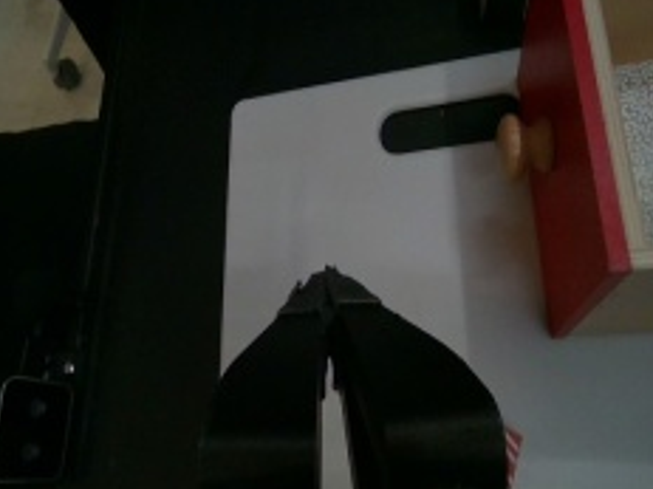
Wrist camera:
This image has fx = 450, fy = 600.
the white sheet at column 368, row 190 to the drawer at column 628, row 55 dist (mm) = 150
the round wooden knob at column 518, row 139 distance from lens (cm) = 19.4
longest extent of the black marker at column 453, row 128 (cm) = 7.4
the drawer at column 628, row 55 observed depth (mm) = 239
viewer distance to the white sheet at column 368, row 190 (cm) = 26.8
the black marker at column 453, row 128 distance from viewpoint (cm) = 26.6
